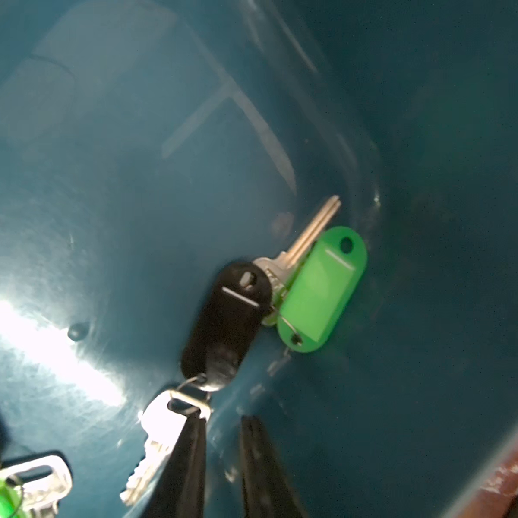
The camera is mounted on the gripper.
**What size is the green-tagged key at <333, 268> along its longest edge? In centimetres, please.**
4.8

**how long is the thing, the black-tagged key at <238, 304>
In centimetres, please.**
4.8

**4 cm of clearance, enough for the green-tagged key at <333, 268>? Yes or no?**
Yes

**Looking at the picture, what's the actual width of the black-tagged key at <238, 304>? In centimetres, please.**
2.2

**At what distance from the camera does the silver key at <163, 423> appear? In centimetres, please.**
11.2

